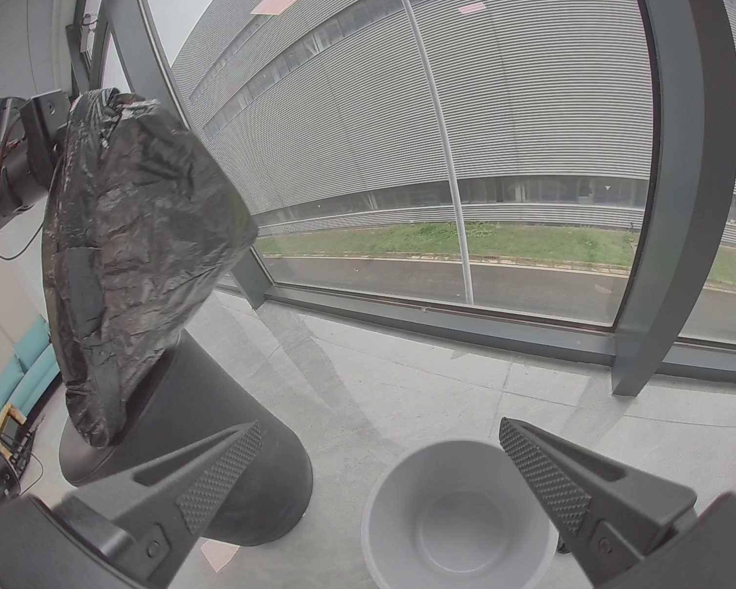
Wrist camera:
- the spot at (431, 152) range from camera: 50cm
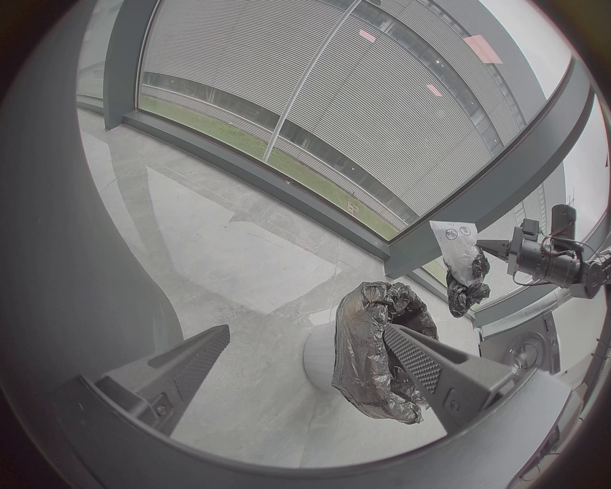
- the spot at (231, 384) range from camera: 26cm
